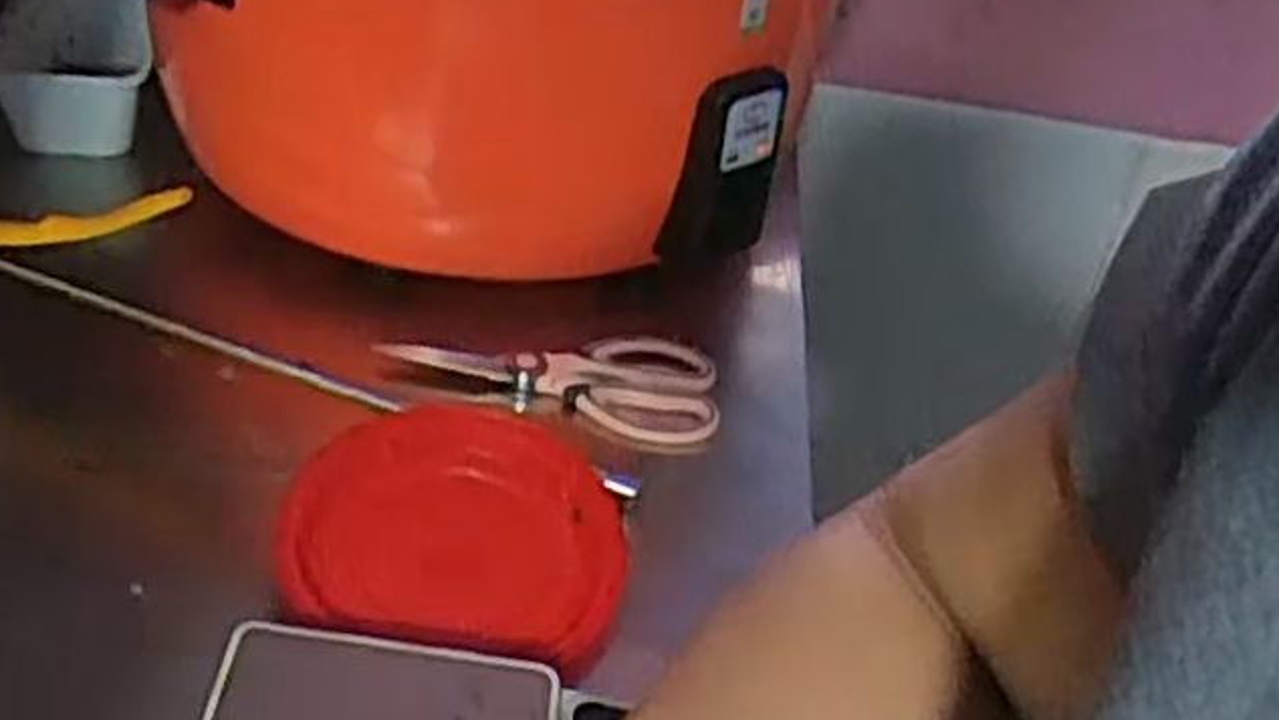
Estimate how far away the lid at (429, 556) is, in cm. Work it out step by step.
Edges: (272, 541), (628, 541)
Actual size ≈ 17.6 cm
Size in the image = 628 - 272 = 356 px
Focal length ≈ 1360 px
Depth = focal length * actual size / size in the image = 1360 * 17.6 / 356 = 67.2 cm
